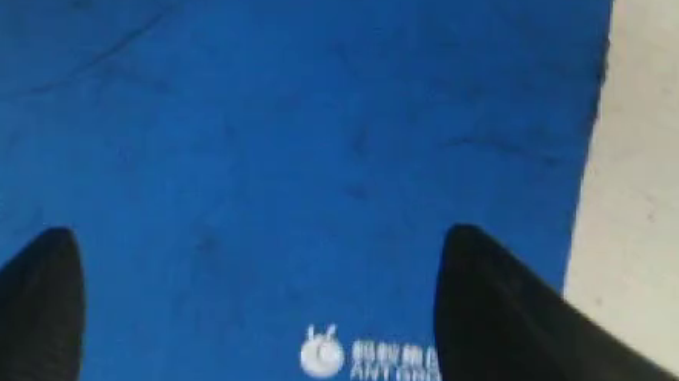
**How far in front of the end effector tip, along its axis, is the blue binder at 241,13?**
5.9 centimetres

